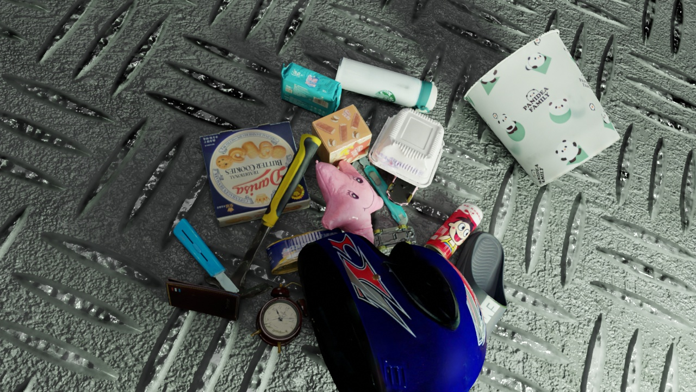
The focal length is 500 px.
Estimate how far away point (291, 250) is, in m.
0.899
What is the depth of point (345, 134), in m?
0.964
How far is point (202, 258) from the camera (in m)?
0.875
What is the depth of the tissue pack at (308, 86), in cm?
103.8
